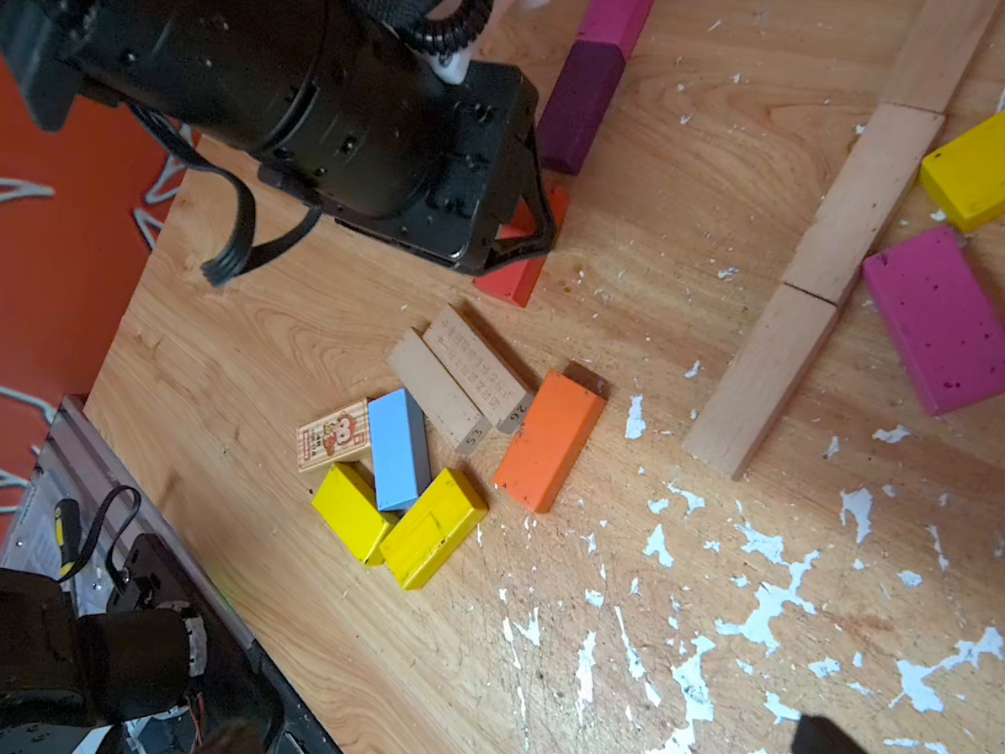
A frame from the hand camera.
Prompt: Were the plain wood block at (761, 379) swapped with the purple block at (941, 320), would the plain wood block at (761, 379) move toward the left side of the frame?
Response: no

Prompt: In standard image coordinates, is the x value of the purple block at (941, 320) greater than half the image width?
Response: yes

